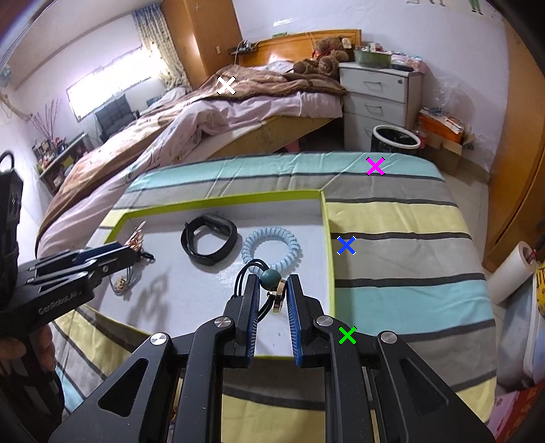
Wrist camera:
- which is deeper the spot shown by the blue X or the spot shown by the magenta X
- the spot shown by the magenta X
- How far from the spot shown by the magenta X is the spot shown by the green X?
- 256 mm
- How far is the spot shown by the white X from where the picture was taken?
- 1463 mm
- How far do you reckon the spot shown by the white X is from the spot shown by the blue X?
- 1831 mm
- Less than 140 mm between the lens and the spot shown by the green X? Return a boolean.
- true
